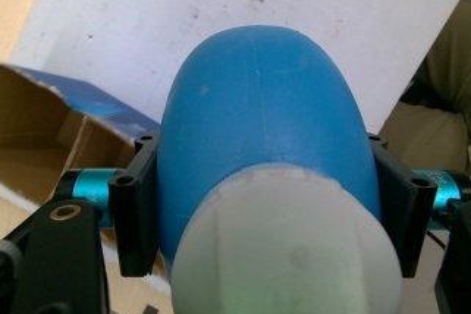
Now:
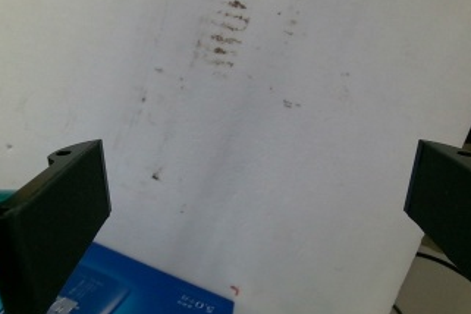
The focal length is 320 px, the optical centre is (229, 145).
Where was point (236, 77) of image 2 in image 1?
[264, 10]
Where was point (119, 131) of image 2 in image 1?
[174, 37]
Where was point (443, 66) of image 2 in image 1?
[405, 26]
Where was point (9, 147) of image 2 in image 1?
[90, 37]
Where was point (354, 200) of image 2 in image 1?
hidden
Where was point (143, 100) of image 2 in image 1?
[195, 17]
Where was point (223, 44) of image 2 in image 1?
out of view
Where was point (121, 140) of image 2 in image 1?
[174, 43]
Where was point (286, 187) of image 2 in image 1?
hidden
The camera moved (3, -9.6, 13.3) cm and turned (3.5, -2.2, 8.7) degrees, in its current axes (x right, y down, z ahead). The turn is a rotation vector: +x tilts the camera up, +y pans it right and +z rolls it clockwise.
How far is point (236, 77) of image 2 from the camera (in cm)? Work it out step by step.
Match in image 1: (264, 10)
Lens distortion: small
Without the rotation = (264, 10) rotated by (-3.5, 2.2, -8.7) degrees = (256, 27)
Parallax in y = 27 - 77 = -50 px
Pixels from centre = 27 - 145 = -118 px
Depth = (focal length * move down - pixels from centre * move ahead) / parallax = (320 * (-9.6) - (-118) * 13.3) / (-50) = (-3072 - (-1569.4)) / (-50) = -1502.6 / (-50) = 30.1 cm
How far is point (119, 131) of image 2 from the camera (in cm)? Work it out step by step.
Match in image 1: (174, 37)
Lens distortion: small
Without the rotation = (174, 37) rotated by (-3.5, 2.2, -8.7) degrees = (174, 67)
Parallax in y = 67 - 131 = -64 px
Pixels from centre = 67 - 145 = -78 px
Depth = (focal length * move down - pixels from centre * move ahead) / parallax = (320 * (-9.6) - (-78) * 13.3) / (-64) = (-3072 - (-1037.4)) / (-64) = -2034.6 / (-64) = 31.8 cm
